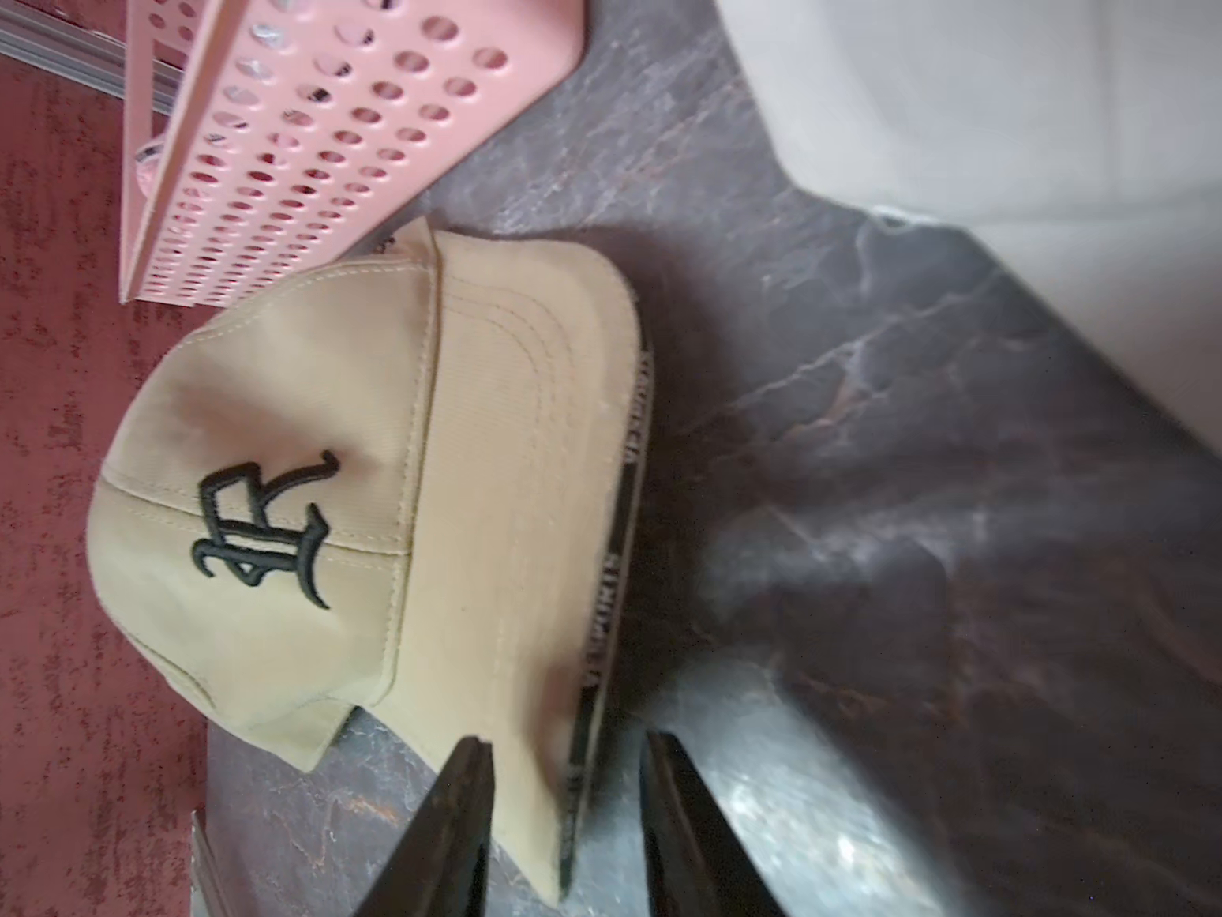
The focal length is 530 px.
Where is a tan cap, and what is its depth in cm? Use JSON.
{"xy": [365, 491], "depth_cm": 15.4}
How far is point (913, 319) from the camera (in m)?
0.09
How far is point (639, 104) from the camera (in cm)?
13.4
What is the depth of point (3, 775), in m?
0.48
